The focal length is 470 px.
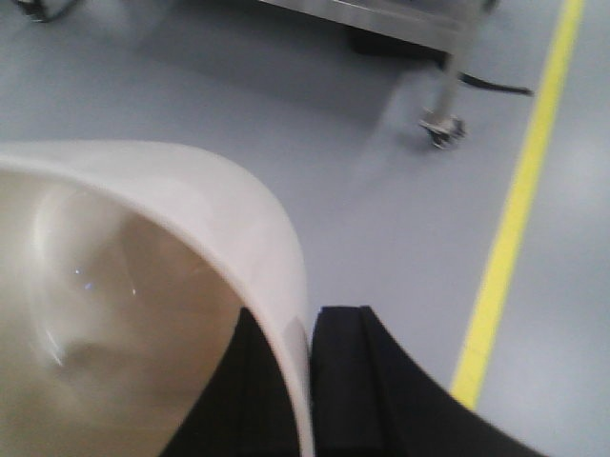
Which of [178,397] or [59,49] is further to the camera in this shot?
[59,49]

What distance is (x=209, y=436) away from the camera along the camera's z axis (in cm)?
7.3

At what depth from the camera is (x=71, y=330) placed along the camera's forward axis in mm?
176

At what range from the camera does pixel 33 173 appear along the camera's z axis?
15.8 cm

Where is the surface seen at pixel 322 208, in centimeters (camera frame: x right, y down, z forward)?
(4.7, -1.1, 126.1)

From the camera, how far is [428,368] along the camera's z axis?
1.027 metres

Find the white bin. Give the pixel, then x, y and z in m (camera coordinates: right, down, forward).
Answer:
[192, 200], at (-0.028, -0.003, 0.116)

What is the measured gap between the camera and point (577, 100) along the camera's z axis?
1.444 metres

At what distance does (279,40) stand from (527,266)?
1.106m

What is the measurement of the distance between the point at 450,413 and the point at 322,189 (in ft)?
4.022

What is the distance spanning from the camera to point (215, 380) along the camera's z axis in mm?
87

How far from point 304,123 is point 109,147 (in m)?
1.334

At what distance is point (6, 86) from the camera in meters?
1.589

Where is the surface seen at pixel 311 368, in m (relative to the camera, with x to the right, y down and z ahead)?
(0.001, 0.033, 0.101)

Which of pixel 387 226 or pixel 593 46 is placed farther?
pixel 593 46

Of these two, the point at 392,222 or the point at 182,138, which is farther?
the point at 182,138

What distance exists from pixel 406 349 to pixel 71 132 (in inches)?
45.86

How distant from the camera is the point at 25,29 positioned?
5.799ft
